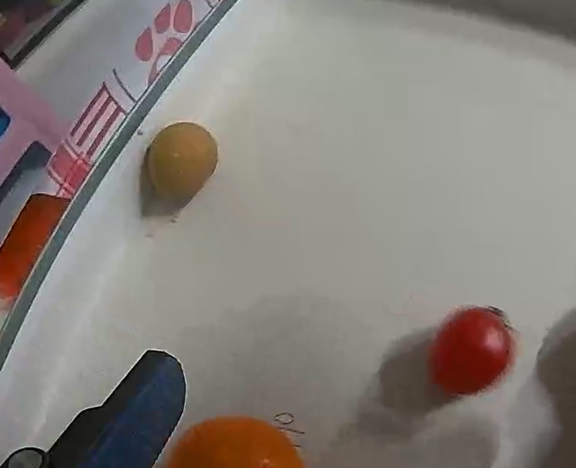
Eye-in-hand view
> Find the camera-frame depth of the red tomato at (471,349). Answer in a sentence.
The image puts the red tomato at (471,349) at a depth of 12.0 cm.
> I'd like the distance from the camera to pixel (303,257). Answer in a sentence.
Seen from the camera, pixel (303,257) lies at a depth of 16.8 cm.
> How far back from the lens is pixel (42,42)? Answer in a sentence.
Pixel (42,42) sits 123.6 cm from the camera.
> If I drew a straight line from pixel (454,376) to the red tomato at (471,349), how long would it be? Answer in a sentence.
In the real scene, pixel (454,376) and the red tomato at (471,349) are separated by 1.0 cm, point to point.
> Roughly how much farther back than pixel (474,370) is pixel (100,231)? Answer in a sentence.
Relative to the camera, pixel (100,231) is deeper than pixel (474,370) by 4.9 cm.
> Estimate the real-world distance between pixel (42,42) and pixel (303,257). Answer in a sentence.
A straight line from pixel (42,42) to pixel (303,257) would be 139.4 cm long.
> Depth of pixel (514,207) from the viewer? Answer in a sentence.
From where the picture was taken, pixel (514,207) is about 16.1 cm away.
